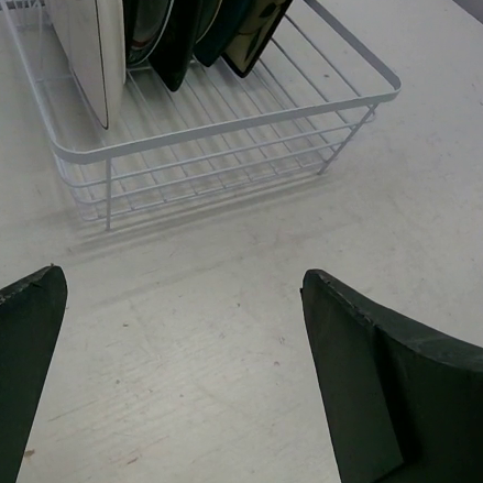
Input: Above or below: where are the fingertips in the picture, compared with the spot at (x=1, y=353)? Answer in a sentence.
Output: The fingertips appear above the spot at (x=1, y=353) in the picture.
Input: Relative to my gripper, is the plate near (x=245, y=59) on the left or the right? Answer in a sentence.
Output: In this image, the plate near (x=245, y=59) sits on the gripper's right.
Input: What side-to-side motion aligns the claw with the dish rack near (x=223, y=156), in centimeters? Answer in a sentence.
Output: Measured left/right from the fingertips, the dish rack near (x=223, y=156) sits 3.1 cm to the right.
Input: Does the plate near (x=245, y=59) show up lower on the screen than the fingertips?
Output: No.
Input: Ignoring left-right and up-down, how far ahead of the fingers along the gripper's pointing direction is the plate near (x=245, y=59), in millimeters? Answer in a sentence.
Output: The forward distance from the fingertips along the gripper's axis to the plate near (x=245, y=59) is 383 mm.
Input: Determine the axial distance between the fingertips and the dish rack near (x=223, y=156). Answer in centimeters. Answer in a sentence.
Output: In the pointing direction, the distance still to close between the jaws and the dish rack near (x=223, y=156) is 26.5 cm.
